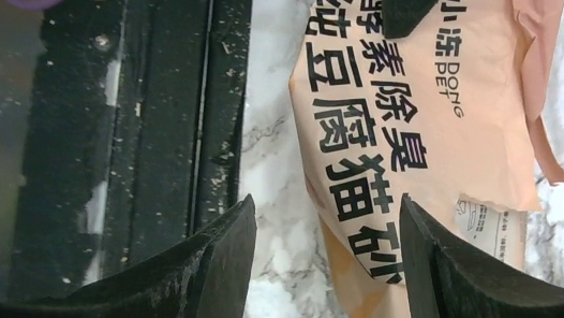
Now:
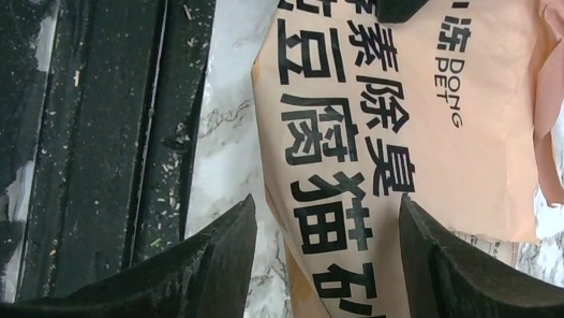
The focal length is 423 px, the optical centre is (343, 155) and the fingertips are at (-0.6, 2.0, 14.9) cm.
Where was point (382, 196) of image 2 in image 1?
[399, 171]
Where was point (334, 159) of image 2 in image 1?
[358, 145]
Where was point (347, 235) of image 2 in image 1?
[372, 202]
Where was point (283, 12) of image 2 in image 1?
[309, 37]
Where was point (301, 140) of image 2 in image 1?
[331, 133]
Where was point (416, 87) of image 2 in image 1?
[421, 87]
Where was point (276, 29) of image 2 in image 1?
[305, 50]
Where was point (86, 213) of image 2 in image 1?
[150, 223]
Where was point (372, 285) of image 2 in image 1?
[395, 239]
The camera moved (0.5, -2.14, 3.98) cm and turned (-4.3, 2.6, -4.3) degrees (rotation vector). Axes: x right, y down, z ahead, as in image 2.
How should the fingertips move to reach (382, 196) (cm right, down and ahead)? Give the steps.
Same point in image 1: (399, 171)
Lens distortion: small
With the camera's turn undone = (399, 171) rotated by (4.3, -2.6, 4.3) degrees = (379, 143)
Shift in y = 143 - 196 = -53 px
Pixels from centre = 143 - 155 = -12 px
Depth = (focal length × move down - pixels from centre × move ahead) / shift = (423 × (-2.14) - (-12) × 3.98) / (-53) = (-905.22 - (-47.76)) / (-53) = -857.46 / (-53) = 16.2 cm
Right of the camera = (x - centre x) × depth / focal length = (382 - 343) × 16.2 / 423 = 1.5 cm
Down from the camera = (y - centre y) × depth / focal length = (196 - 155) × 16.2 / 423 = 1.6 cm
From the fingertips = (right, down, depth) - fingertips = (1.5, 1.6, 16.2) - (-0.6, 2.0, 14.9) = (2.1, -0.4, 1.3) cm
Between the fingers? maybe
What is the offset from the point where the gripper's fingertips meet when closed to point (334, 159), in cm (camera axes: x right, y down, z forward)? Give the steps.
Same point in image 1: (358, 145)
Lens distortion: small
With the camera's turn undone = (358, 145) rotated by (4.3, -2.6, 4.3) degrees = (341, 114)
Shift in y = 114 - 159 = -45 px
Pixels from centre = 114 - 155 = -41 px
Depth = (focal length × move down - pixels from centre × move ahead) / shift = (423 × (-2.14) - (-41) × 3.98) / (-45) = (-905.22 - (-163.18)) / (-45) = -742.04 / (-45) = 16.5 cm
Right of the camera = (x - centre x) × depth / focal length = (334 - 343) × 16.5 / 423 = -0.4 cm
Down from the camera = (y - centre y) × depth / focal length = (159 - 155) × 16.5 / 423 = 0.2 cm
From the fingertips = (right, down, depth) - fingertips = (-0.4, 0.2, 16.5) - (-0.6, 2.0, 14.9) = (0.2, -1.8, 1.6) cm
Between the fingers? no
